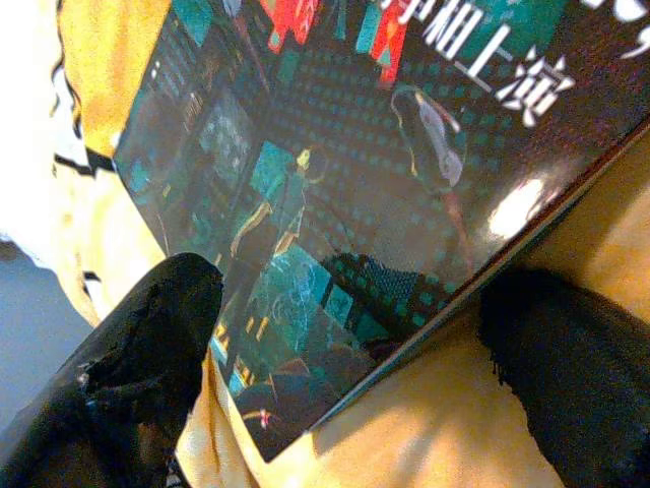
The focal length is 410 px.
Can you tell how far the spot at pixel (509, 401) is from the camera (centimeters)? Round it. 10 centimeters
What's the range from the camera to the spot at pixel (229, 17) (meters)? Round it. 0.13 meters
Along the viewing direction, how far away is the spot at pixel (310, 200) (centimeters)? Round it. 10 centimeters
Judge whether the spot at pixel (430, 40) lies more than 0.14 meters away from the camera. nope
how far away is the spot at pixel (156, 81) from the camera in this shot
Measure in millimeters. 169 millimeters
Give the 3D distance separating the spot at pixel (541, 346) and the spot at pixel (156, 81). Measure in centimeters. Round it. 17 centimeters
